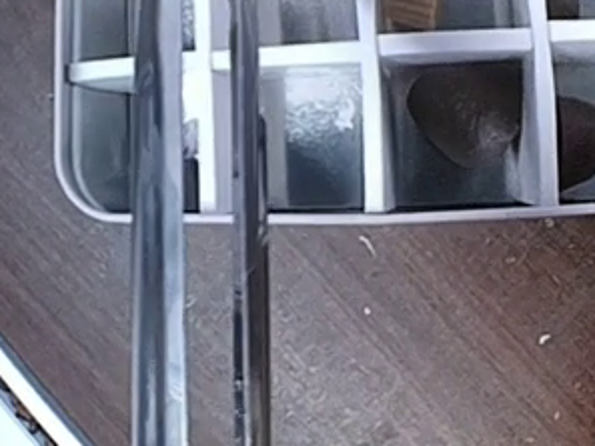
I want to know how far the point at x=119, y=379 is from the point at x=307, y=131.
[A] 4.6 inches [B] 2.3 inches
A
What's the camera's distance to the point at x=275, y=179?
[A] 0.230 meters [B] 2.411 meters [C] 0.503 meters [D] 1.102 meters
A
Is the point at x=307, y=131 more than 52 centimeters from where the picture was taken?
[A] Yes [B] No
B
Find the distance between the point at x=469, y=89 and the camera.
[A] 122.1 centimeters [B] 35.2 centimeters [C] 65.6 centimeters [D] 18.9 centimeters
D
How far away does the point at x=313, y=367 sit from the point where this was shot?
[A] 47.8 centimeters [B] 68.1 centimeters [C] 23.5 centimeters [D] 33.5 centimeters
C
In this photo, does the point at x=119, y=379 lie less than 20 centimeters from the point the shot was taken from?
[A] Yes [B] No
B
